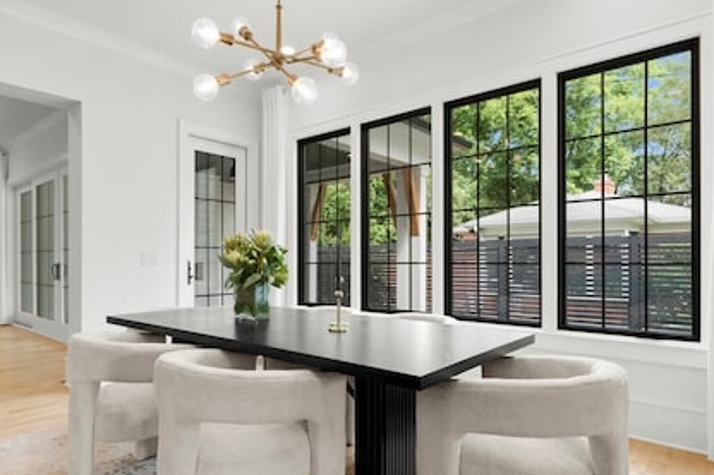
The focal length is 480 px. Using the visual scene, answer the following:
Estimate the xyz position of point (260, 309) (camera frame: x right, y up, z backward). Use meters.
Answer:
(-0.49, -0.36, -2.36)

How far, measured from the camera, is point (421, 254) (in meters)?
4.21

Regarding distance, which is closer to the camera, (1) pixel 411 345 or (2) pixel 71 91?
(1) pixel 411 345

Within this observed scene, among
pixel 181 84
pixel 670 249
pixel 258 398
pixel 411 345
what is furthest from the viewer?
pixel 181 84

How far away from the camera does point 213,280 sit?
496 cm

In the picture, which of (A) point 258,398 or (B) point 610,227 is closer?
(A) point 258,398

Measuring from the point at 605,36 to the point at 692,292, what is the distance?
5.37ft

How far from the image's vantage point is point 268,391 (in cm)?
138

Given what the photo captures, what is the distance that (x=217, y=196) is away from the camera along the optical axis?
5.01 m

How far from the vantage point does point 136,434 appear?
1.84m

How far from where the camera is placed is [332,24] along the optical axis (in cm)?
400

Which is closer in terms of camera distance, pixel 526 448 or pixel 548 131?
pixel 526 448

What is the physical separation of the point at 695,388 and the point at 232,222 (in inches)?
162

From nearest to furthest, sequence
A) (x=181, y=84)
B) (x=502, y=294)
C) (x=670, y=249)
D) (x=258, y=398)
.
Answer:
1. (x=258, y=398)
2. (x=670, y=249)
3. (x=502, y=294)
4. (x=181, y=84)

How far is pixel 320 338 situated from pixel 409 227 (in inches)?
100

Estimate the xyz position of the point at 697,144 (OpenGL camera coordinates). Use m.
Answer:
(1.89, 0.51, -2.92)

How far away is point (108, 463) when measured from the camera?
2.31 meters

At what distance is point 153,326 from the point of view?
212cm

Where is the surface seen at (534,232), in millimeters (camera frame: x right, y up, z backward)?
(1240, 26, -3553)

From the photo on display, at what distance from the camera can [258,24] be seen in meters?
3.91

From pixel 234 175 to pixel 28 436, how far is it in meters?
3.19

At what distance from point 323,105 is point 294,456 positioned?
3.81 meters

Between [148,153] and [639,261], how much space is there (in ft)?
12.9
